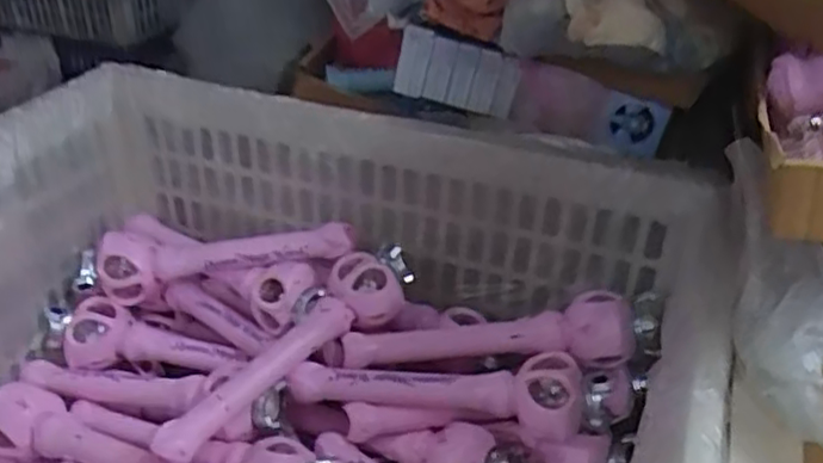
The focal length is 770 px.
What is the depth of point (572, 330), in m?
0.86
